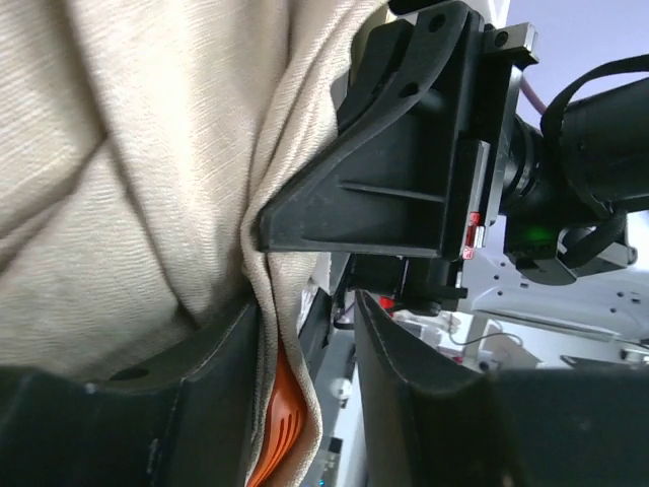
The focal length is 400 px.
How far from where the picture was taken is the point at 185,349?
90mm

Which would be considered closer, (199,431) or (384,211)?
(199,431)

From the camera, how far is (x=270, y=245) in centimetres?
12.6

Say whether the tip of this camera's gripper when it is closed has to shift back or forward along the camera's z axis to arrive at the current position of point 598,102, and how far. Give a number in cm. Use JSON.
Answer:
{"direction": "forward", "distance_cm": 4.5}

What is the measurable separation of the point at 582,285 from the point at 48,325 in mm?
469

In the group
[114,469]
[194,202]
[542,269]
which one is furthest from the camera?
[542,269]

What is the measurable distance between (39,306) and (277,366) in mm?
75

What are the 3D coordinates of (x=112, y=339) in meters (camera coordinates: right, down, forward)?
(-0.057, 0.024, 0.104)

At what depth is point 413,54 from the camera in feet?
0.52

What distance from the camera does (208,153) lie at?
0.409ft

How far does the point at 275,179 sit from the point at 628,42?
2.217ft

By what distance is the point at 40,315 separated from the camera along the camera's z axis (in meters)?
0.08

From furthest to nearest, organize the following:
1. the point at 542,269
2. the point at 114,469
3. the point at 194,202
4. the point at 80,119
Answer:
the point at 542,269, the point at 194,202, the point at 80,119, the point at 114,469

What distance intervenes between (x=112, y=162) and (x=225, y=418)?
6.3 centimetres

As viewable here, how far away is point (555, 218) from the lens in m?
0.25

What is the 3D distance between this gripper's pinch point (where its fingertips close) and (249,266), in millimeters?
29

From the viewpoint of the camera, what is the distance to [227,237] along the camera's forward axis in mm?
134

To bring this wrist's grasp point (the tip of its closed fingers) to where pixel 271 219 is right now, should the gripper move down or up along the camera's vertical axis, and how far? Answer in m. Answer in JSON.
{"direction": "up", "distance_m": 0.028}

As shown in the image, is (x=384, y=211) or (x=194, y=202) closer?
(x=194, y=202)

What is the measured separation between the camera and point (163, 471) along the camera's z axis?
0.200 feet

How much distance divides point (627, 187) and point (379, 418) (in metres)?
0.19

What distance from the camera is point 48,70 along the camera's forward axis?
0.07 meters

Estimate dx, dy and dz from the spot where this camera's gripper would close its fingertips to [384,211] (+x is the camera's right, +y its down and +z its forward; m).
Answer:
(0.029, -0.033, 0.010)

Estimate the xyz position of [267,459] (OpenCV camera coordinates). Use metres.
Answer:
(-0.020, 0.069, 0.130)

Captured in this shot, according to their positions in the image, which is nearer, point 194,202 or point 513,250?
point 194,202

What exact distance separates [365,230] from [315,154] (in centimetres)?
3.5

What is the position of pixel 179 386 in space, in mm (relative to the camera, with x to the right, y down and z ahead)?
(-23, 22, 62)
